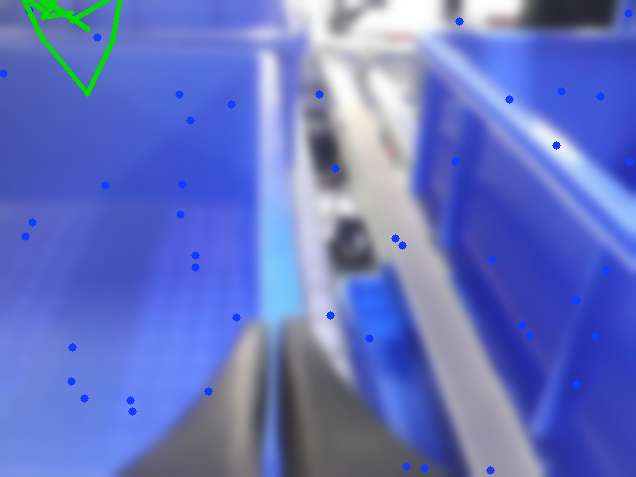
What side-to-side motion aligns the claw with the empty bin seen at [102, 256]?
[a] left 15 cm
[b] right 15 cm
a
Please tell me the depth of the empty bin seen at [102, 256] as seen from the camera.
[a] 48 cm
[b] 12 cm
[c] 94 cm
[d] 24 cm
a
